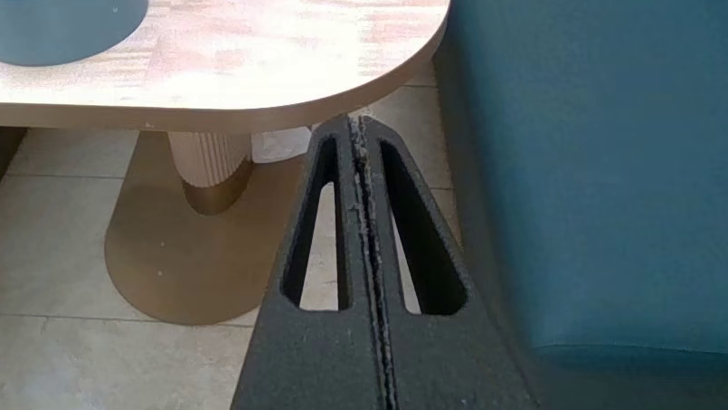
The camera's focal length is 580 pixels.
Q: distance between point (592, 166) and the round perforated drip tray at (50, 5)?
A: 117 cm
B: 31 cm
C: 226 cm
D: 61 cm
D: 61 cm
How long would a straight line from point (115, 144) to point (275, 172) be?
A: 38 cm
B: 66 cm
A: 38 cm
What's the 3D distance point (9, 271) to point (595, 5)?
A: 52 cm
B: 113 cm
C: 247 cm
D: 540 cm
B: 113 cm
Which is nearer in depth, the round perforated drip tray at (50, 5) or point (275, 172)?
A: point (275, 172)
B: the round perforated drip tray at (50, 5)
B: the round perforated drip tray at (50, 5)
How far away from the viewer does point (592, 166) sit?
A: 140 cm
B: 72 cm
B: 72 cm
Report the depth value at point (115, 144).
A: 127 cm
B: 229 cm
A: 127 cm
